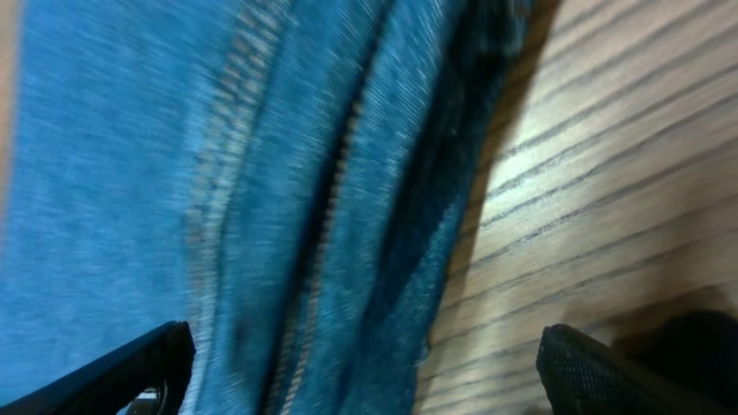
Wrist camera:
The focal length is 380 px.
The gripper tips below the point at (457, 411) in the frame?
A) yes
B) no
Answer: B)
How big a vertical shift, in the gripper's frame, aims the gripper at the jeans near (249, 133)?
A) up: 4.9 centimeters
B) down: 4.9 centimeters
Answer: A)
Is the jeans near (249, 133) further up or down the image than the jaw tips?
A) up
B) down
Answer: A)
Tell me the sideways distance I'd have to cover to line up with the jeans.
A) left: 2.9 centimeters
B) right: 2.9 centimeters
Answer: A)
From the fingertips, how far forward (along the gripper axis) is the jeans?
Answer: 2.0 centimeters
